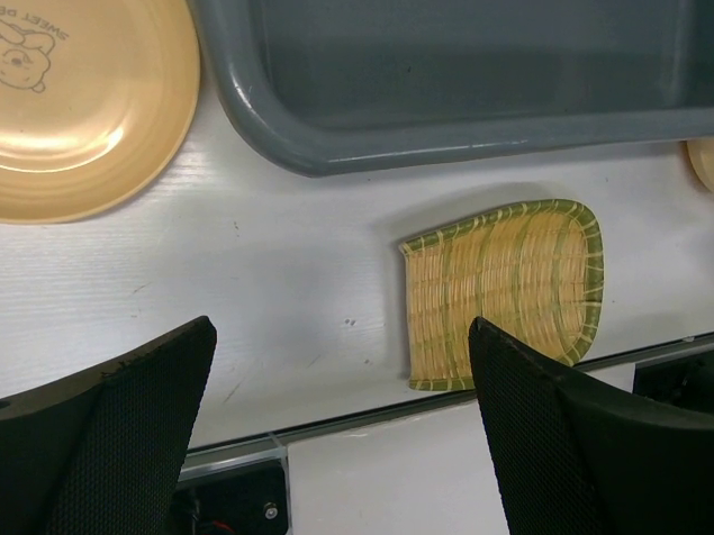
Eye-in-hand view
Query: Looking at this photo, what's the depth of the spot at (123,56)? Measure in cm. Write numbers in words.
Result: Twenty-eight centimetres.
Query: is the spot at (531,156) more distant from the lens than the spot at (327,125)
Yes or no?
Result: Yes.
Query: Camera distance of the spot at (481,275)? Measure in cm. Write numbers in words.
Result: Forty centimetres.
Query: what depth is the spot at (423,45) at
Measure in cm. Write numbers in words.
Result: Thirty-five centimetres.
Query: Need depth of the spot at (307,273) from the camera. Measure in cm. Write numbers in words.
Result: Thirty-five centimetres.
